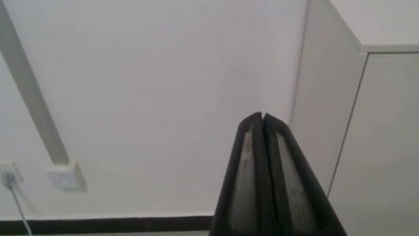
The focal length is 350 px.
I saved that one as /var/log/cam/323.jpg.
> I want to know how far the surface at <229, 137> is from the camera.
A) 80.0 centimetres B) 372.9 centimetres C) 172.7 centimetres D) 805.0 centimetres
A
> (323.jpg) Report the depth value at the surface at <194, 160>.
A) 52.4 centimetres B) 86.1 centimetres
B
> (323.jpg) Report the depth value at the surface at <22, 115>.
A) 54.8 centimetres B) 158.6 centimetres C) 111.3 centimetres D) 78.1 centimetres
D
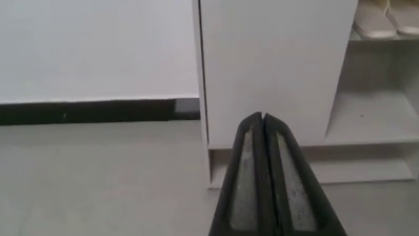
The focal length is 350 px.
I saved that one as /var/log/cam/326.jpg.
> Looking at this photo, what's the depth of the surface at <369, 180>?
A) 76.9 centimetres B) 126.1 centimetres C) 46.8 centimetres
A
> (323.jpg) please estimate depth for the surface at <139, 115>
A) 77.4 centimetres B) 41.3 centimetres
A
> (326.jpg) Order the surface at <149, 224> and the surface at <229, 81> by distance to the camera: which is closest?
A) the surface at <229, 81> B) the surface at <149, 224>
A
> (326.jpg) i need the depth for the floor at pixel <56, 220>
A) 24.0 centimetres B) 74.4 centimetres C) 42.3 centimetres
B
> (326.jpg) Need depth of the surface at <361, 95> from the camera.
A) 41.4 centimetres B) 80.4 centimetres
B
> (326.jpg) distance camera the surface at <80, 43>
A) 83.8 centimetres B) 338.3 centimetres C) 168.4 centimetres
A
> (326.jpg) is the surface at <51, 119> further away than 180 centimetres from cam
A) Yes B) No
B
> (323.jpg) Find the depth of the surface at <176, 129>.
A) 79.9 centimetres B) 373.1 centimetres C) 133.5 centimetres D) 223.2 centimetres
A
